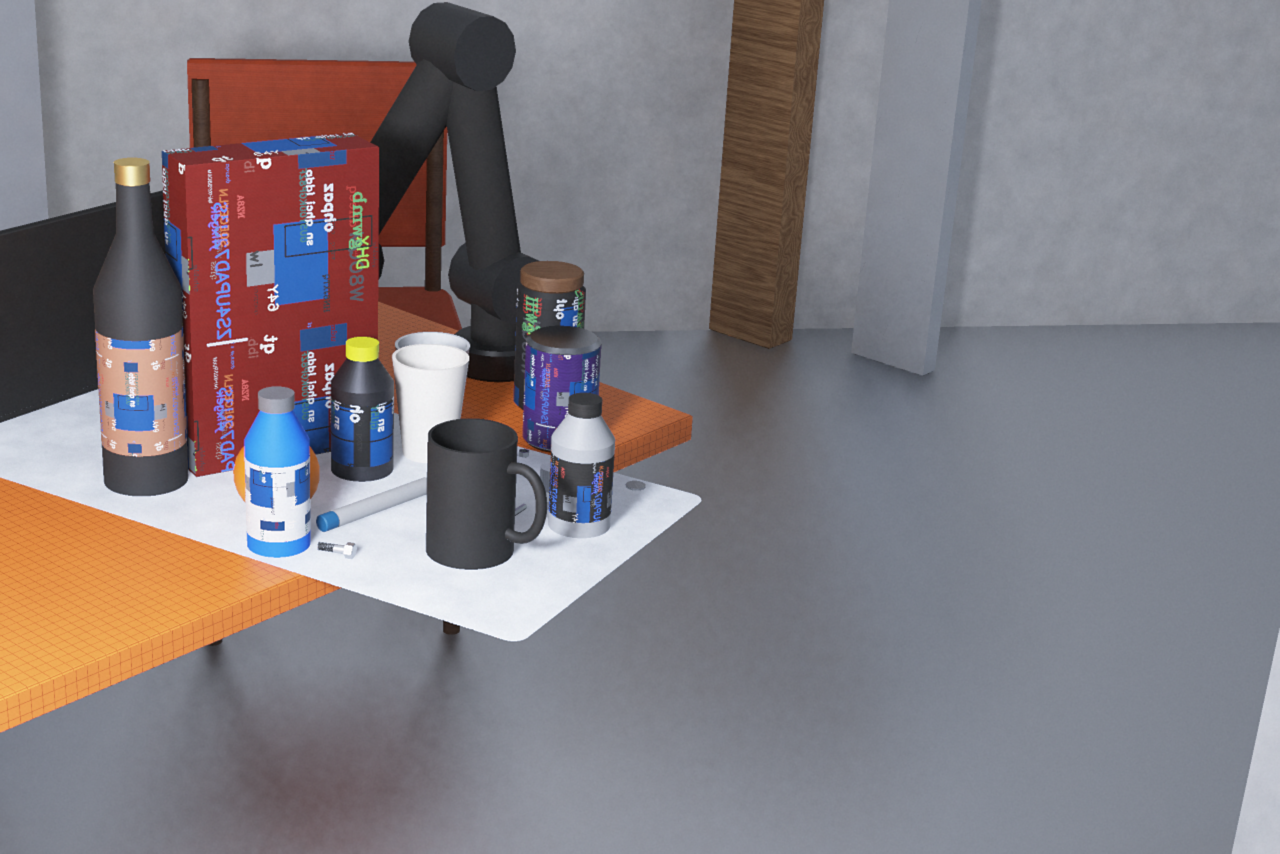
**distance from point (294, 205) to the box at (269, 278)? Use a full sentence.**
In the real scene, point (294, 205) and the box at (269, 278) are separated by 0.07 meters, point to point.

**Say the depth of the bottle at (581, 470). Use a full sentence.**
The z-distance from the camera to the bottle at (581, 470) is 1.66 meters.

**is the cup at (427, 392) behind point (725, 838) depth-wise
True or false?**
false

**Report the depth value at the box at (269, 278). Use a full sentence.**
In this image, the depth of the box at (269, 278) is roughly 1.73 meters.

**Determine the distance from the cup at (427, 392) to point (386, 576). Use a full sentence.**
Taking depth into account, the cup at (427, 392) and point (386, 576) are 0.24 meters apart.

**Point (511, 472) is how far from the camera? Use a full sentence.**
The estimated depth of point (511, 472) from the camera is 1.60 meters.

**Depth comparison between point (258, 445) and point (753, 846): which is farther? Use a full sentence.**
As for point (258, 445) and point (753, 846), the farther away is point (753, 846).

